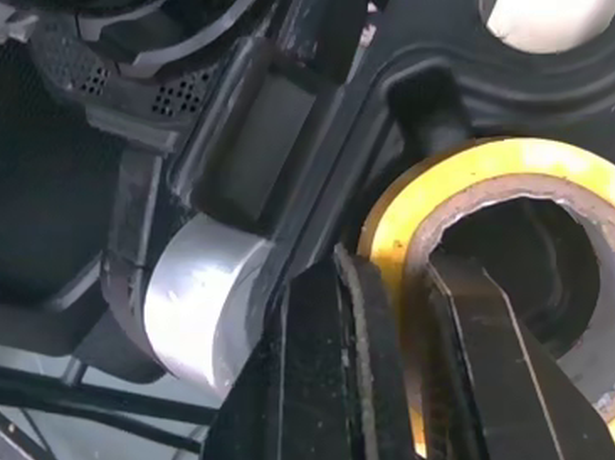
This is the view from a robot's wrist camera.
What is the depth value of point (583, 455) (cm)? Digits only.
6.1

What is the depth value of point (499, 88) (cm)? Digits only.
11.8

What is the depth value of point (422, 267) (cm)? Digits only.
9.4

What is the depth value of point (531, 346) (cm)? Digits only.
7.3

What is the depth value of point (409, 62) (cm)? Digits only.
12.1

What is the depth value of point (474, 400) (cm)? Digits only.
6.6

